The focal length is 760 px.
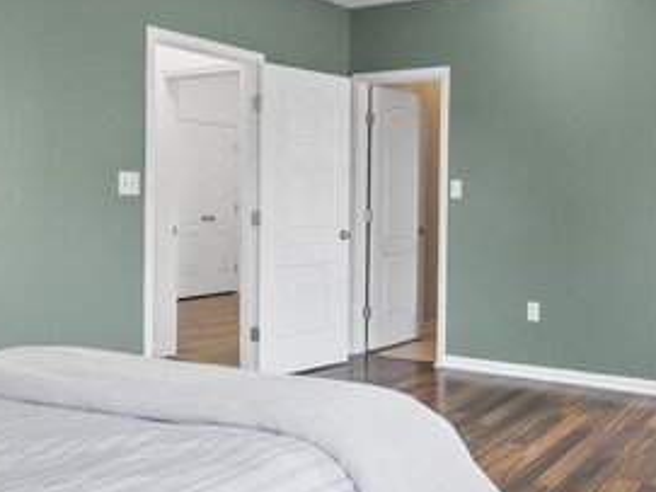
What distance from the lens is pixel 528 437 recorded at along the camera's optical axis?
12.1 ft

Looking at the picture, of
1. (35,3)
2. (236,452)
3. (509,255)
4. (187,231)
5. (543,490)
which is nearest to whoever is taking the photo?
(236,452)

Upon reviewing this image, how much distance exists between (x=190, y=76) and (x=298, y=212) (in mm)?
3006

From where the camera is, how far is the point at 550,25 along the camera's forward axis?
4665 mm

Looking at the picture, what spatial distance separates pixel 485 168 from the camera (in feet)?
16.5

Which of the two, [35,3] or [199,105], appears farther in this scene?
[199,105]

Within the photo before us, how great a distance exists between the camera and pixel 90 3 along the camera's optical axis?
3998 millimetres

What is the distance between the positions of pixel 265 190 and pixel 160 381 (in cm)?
308

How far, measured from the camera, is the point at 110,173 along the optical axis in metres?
4.13

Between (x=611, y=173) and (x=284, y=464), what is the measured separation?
364 cm

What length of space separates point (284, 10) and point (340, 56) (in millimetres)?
657

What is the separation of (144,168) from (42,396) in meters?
2.50

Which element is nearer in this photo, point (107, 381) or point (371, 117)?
point (107, 381)

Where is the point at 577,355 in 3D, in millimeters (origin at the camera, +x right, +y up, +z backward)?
(1580, -693, -4677)

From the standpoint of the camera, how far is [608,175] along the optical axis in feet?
14.7

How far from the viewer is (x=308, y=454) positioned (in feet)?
4.85

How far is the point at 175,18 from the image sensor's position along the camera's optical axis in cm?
441

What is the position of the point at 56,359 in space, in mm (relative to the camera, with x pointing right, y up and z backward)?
(-695, -291, -2216)

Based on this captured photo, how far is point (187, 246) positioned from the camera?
27.1ft

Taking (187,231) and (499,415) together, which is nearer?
(499,415)

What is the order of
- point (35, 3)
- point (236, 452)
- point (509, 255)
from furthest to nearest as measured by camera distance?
1. point (509, 255)
2. point (35, 3)
3. point (236, 452)

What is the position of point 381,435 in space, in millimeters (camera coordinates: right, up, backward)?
(112, -368, -1534)

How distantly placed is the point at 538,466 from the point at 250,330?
85.5 inches
